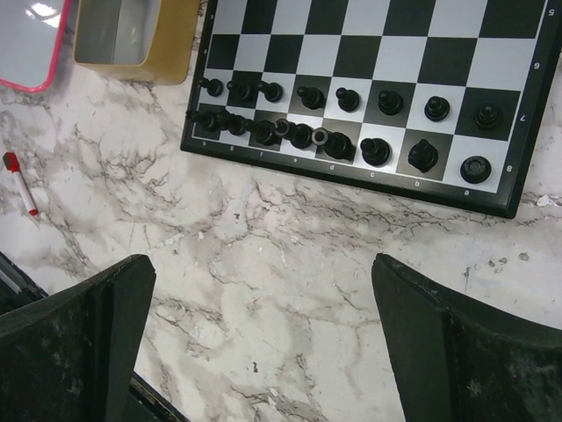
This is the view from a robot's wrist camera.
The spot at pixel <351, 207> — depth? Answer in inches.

Estimated at 11.9 in.

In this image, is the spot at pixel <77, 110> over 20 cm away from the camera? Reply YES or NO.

YES

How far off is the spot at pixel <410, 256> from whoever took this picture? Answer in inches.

I'd say 11.1 in.

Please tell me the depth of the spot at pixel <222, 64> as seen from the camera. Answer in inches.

It's roughly 13.5 in from the lens.

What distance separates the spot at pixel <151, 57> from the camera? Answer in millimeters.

343 mm, roughly.

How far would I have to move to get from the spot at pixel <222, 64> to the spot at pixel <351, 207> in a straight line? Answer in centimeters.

The distance is about 17.3 cm.

